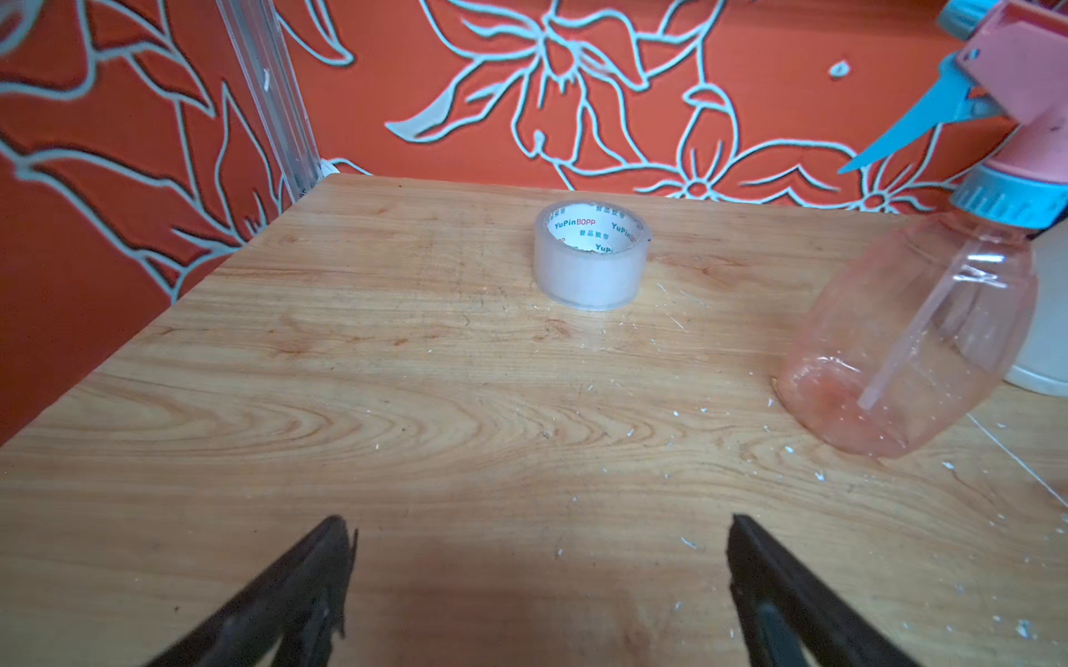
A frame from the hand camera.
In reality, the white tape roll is 9 centimetres wide.
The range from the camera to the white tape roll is 34 centimetres.
